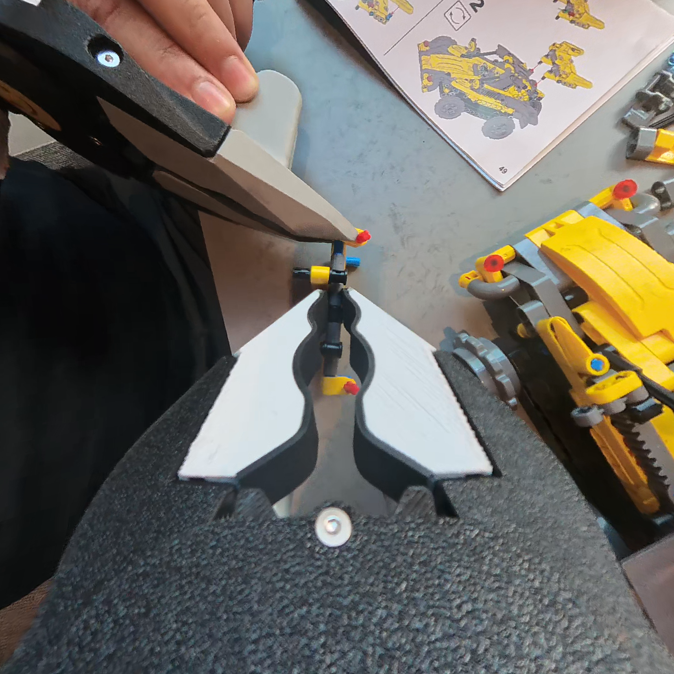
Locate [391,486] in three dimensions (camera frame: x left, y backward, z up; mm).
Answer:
(-12, -73, -33)

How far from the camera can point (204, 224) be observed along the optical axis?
0.183m

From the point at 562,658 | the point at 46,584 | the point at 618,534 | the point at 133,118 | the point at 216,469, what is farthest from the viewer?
the point at 46,584

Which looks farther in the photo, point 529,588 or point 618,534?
point 618,534

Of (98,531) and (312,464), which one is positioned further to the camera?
(312,464)

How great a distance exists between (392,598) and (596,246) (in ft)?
0.475

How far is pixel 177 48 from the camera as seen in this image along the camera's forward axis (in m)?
0.107

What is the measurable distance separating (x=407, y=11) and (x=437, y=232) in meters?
0.124

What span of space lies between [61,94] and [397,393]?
0.149 m

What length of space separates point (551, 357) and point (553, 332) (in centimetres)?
2.2

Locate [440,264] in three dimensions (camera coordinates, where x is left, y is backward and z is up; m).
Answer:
(-0.056, -0.172, 0.040)

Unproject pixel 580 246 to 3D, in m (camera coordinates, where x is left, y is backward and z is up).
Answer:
(-0.099, -0.128, 0.037)

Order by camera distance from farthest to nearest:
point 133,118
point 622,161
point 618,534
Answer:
point 622,161
point 618,534
point 133,118

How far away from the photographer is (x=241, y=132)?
11.2 cm

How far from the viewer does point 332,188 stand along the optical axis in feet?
0.583

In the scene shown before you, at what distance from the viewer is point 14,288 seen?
0.562 feet

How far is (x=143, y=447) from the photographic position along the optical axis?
0.069m

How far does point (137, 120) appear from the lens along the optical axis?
0.104 m

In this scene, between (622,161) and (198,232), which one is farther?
(198,232)

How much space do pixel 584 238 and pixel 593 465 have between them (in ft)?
0.320

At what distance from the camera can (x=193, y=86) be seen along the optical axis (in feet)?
0.362

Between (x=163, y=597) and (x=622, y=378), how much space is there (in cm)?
13.2

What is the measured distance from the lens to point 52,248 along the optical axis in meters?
0.196
